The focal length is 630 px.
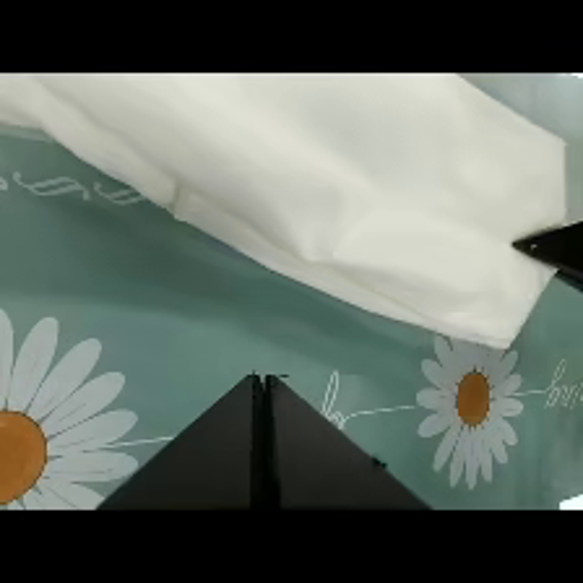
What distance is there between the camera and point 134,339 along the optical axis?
0.290 m

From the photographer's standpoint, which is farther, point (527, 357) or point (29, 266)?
point (527, 357)

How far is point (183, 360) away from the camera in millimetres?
305

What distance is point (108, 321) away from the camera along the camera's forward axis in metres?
0.283

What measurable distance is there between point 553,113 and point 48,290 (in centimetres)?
43.4

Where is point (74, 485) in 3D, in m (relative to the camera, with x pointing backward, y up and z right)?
(-0.271, -0.080, -0.086)

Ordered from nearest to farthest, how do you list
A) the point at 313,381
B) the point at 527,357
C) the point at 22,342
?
the point at 22,342, the point at 313,381, the point at 527,357

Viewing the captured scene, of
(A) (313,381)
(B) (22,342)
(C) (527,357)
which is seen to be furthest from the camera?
(C) (527,357)

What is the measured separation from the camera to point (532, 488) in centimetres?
47.7

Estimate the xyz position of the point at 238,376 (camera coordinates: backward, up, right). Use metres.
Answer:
(-0.323, -0.038, -0.017)

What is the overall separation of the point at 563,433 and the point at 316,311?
10.96 inches

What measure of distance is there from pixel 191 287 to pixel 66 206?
70 millimetres

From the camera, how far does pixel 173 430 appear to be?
0.300 meters

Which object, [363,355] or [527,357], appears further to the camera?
[527,357]

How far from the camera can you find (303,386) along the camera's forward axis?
34.9cm

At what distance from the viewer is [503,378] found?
1.511 feet

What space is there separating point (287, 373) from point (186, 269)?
0.083 meters

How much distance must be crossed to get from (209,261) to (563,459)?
0.359 meters

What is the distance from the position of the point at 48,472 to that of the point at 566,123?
48.1 cm

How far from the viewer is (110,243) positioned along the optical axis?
0.285 meters

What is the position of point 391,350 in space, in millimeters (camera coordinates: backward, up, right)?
(-391, -30, 75)

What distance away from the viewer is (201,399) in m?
0.310

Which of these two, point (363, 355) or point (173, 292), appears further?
point (363, 355)
